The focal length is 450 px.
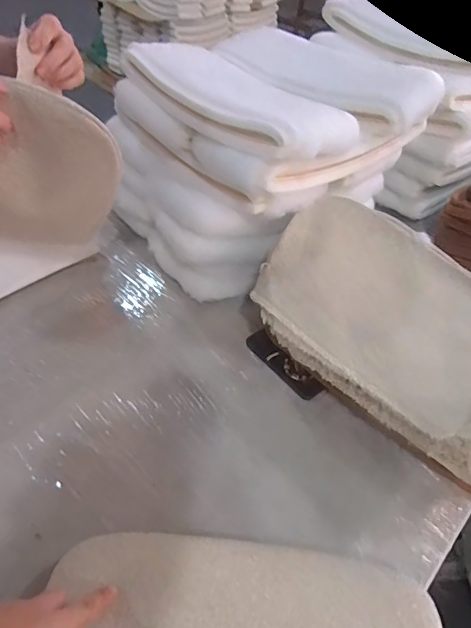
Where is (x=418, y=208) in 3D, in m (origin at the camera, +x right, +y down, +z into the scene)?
(0.460, -0.265, 1.127)

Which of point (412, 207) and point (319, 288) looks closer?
point (319, 288)

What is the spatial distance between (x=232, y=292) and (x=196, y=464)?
0.353 metres

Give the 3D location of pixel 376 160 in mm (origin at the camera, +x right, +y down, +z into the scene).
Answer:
(267, -290, 852)

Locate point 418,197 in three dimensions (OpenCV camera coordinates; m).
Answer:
(0.454, -0.288, 1.114)

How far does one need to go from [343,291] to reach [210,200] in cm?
28.2

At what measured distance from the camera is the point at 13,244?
30.68 inches

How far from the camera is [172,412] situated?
28.35 inches

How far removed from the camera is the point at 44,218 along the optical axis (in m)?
0.719

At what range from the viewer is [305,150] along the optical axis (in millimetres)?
642

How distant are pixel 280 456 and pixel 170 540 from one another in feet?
0.706

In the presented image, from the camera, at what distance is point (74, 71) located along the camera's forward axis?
64.8 centimetres

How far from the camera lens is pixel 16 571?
0.562m

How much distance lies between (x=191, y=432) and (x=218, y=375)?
0.117 meters

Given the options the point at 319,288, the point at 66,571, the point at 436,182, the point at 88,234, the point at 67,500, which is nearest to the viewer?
the point at 66,571

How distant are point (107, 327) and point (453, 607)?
1.255 metres

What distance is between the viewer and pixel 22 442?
2.241ft

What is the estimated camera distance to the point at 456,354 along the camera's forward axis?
2.130 feet

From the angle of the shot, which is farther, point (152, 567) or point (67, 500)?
point (67, 500)

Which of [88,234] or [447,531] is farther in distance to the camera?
[88,234]

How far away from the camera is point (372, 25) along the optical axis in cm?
113.2

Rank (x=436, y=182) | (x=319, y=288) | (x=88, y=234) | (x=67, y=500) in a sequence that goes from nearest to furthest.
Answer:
(x=67, y=500), (x=319, y=288), (x=88, y=234), (x=436, y=182)

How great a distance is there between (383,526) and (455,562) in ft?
2.947
